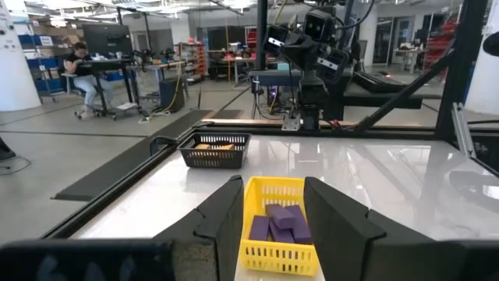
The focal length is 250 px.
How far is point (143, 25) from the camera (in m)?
5.198
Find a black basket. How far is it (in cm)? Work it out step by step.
Pixel: (199, 158)
Opposite edges: (178, 149), (246, 151)
Size in the image = sqrt((246 - 178)**2 + (151 - 149)**2) = 68 px
Real size ~ 16.1 cm
Depth = focal length * real size / size in the image = 250 * 16.1 / 68 = 59.2 cm
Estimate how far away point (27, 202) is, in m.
2.277
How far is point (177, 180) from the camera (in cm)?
57.2
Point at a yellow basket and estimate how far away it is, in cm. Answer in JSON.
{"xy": [283, 257], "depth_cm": 29.8}
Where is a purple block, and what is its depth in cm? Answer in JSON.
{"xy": [283, 218], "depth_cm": 35.2}
